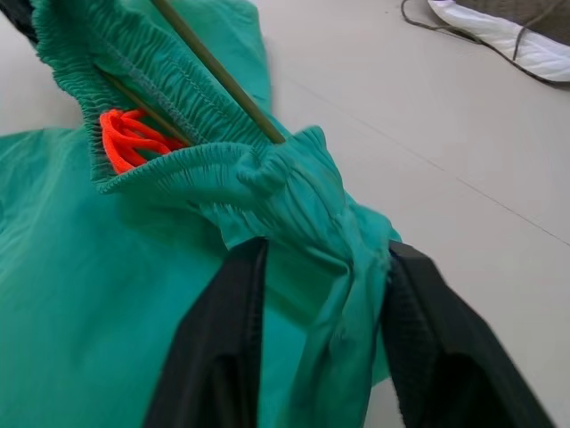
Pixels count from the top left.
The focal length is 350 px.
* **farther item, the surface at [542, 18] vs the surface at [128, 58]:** the surface at [542, 18]
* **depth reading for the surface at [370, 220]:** 0.085 m
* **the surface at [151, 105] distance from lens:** 0.157 m
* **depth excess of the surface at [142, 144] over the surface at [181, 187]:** 0.024 m
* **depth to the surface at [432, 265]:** 0.074 m
